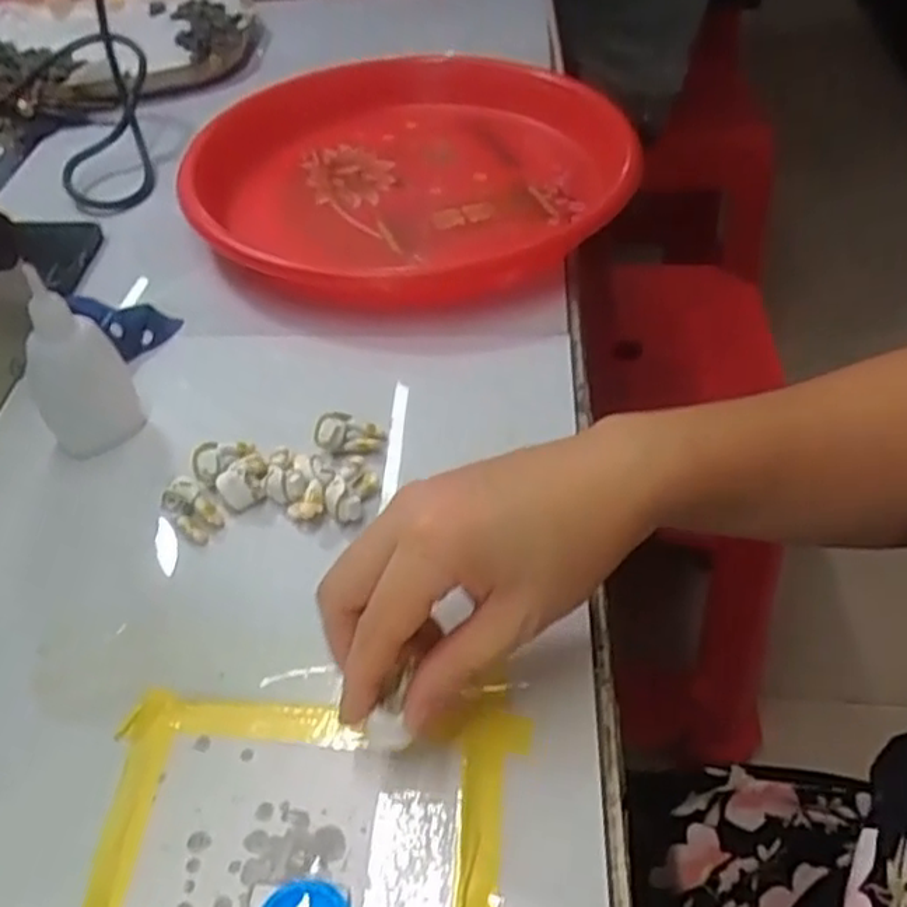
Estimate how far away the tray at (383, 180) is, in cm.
55.9
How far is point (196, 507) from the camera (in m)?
0.379
